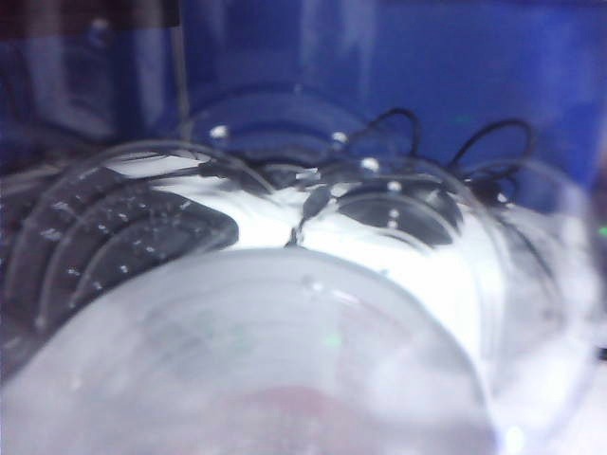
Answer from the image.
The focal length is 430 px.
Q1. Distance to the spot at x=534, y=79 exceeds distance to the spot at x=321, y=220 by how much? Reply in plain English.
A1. The spot at x=534, y=79 is 13.0 centimetres farther back.

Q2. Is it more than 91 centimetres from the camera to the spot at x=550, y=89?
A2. no

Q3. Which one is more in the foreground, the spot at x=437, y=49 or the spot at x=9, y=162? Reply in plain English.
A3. It's the spot at x=9, y=162.

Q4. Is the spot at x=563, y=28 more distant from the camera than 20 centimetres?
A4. yes

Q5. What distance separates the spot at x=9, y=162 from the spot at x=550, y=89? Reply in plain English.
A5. It's about 59.0 centimetres.

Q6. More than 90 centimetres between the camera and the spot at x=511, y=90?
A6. no

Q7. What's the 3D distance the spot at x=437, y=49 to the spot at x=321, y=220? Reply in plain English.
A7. Straight line: 28.7 centimetres.

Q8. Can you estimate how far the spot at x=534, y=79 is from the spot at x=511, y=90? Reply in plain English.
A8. It's about 2.5 centimetres.

